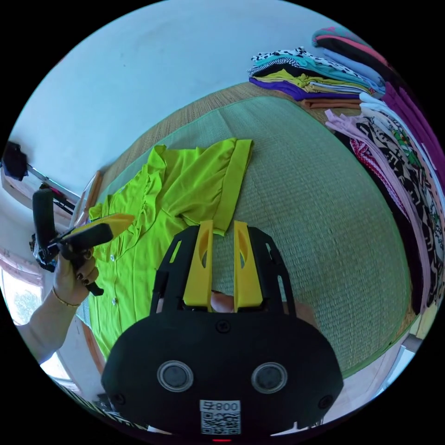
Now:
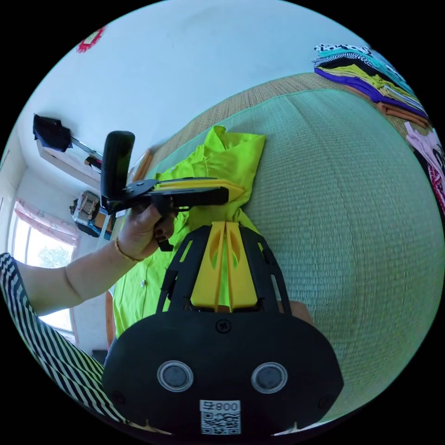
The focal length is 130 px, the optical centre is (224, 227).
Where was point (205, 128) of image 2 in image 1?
[149, 146]
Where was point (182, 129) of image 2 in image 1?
[129, 148]
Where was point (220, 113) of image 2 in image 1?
[163, 130]
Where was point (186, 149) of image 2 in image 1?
[133, 168]
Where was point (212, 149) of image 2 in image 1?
[155, 166]
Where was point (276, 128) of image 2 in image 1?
[207, 142]
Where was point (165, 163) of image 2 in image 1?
[115, 184]
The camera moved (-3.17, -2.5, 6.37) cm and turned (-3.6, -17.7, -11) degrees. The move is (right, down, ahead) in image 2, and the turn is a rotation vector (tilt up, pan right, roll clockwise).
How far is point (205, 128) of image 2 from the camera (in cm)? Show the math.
In image 1: (149, 146)
Lens distortion: too large to triangulate
Depth ~ 53.2 cm
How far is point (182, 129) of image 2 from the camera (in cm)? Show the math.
In image 1: (129, 148)
Lens distortion: too large to triangulate
Depth ~ 76.2 cm
